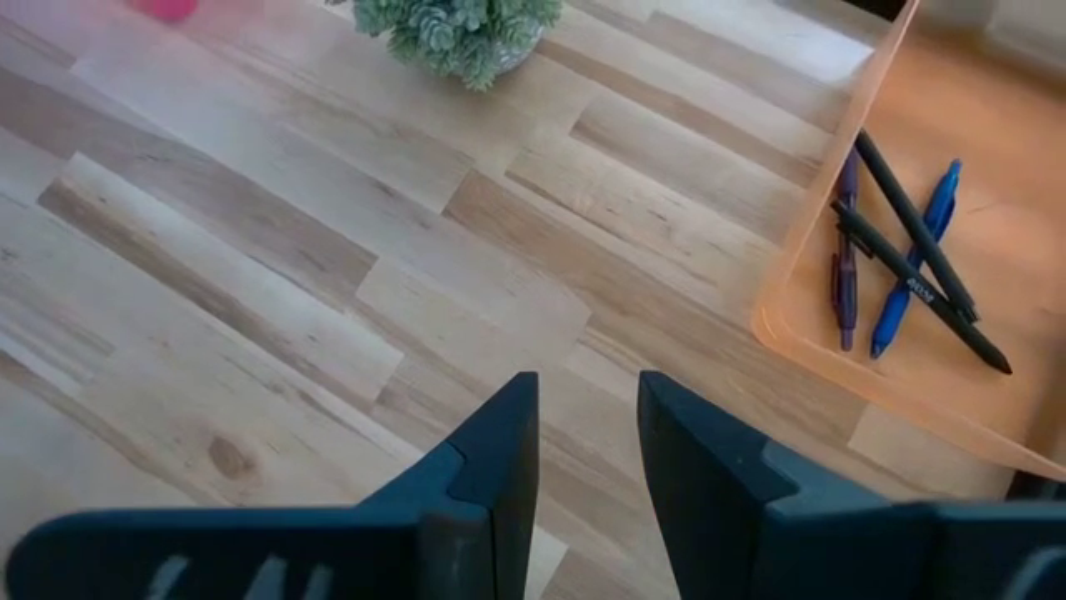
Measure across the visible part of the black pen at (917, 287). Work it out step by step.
Actual size ≈ 14.3 cm
Endpoints: (831, 204), (1004, 372)
Apparent size = √((1004 - 831)² + (372 - 204)²) = 241 px
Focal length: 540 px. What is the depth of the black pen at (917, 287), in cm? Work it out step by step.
Depth = focal length × actual size / apparent size = 540 × 14.3 / 241 = 32.0 cm
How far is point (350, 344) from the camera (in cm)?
33.9
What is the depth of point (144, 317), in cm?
34.6
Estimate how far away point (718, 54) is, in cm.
37.3
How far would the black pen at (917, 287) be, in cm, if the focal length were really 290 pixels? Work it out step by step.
Depth = focal length × actual size / apparent size = 290 × 14.3 / 241 = 17.2 cm
